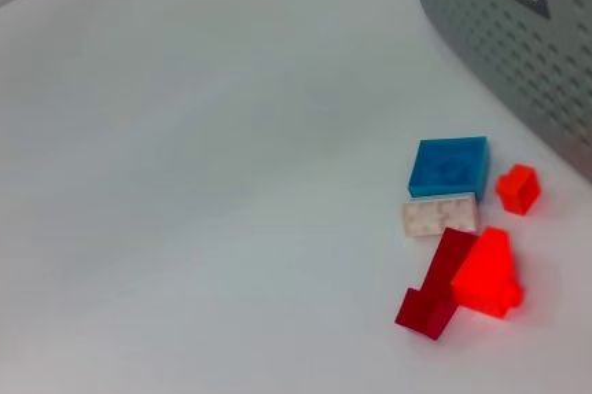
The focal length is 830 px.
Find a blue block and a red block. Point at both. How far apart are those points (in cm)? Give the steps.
Blue block: at (451, 165), depth ≈ 38.2 cm
Red block: at (518, 188), depth ≈ 35.2 cm
Difference in the image plane ≈ 2.3 cm
Depth difference = 38.2 − 35.2 = 3.0 cm
Straight-line distance = √(difference in the image plane² + depth difference²) = √(2.3² + 3.0²) = 3.8 cm
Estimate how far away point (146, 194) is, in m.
0.47
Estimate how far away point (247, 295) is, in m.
0.39
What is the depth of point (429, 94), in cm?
43.5
